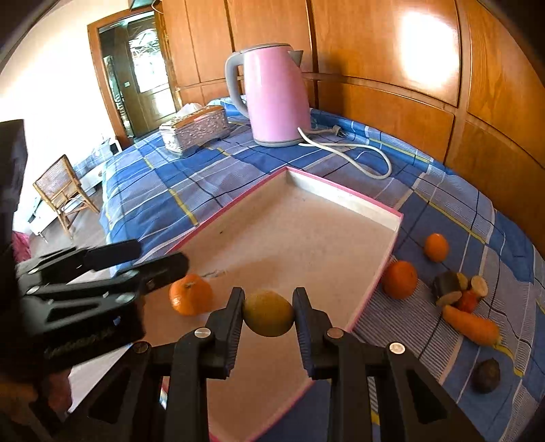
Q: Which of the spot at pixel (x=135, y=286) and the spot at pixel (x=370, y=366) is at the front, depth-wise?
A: spot at pixel (x=370, y=366)
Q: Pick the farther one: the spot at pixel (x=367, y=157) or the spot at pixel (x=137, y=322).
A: spot at pixel (x=367, y=157)
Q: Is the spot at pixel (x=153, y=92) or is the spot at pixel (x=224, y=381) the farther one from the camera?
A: spot at pixel (x=153, y=92)
